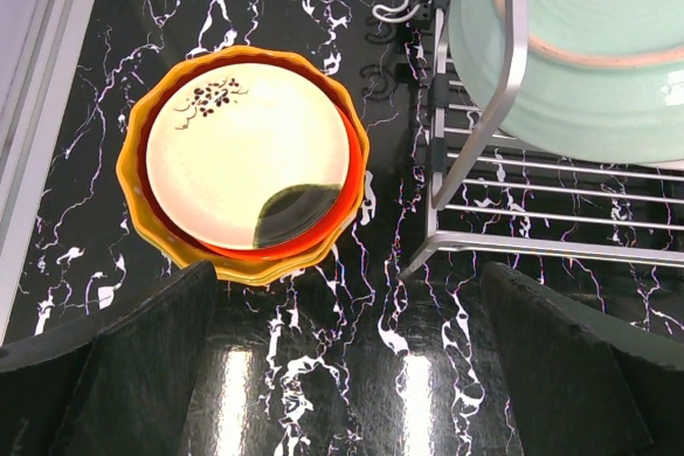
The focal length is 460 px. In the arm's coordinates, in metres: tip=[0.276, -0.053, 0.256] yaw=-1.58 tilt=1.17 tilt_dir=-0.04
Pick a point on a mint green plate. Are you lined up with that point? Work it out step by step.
Mint green plate: pixel (633, 4)
Spot straight below the gripper: (333, 327)
Error right in the picture ≈ 0.109 m
Error up in the picture ≈ 0.108 m
Picture right, in the arm's axes = (cos(yaw), sin(yaw)) = (cos(-1.58), sin(-1.58)) = (-0.009, -1.000)
Picture up, in the arm's axes = (-sin(yaw), cos(yaw)) = (1.000, -0.009)
Move = error right · picture right + error up · picture up = 0.109 · (-0.009, -1.000) + 0.108 · (1.000, -0.009) = (0.107, -0.110) m
Goal = tip + move = (0.276, -0.053) + (0.107, -0.110) = (0.383, -0.163) m
Length of the move = √(0.107² + (-0.110)²) = 0.153 m
Lined up (within 0.02 m)? 0.153 ≥ 0.02, so no
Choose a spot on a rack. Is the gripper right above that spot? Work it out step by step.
Rack: pixel (495, 187)
Spot straight below the gripper: (333, 327)
Error right in the picture ≈ 0.150 m
Error up in the picture ≈ 0.130 m
Picture right, in the arm's axes = (cos(yaw), sin(yaw)) = (cos(-1.58), sin(-1.58)) = (-0.009, -1.000)
Picture up, in the arm's axes = (-sin(yaw), cos(yaw)) = (1.000, -0.009)
Move = error right · picture right + error up · picture up = 0.150 · (-0.009, -1.000) + 0.130 · (1.000, -0.009) = (0.129, -0.151) m
Goal = tip + move = (0.276, -0.053) + (0.129, -0.151) = (0.405, -0.204) m
Length of the move = √(0.129² + (-0.151)²) = 0.199 m
Lined up (within 0.02 m)? 0.199 ≥ 0.02, so no
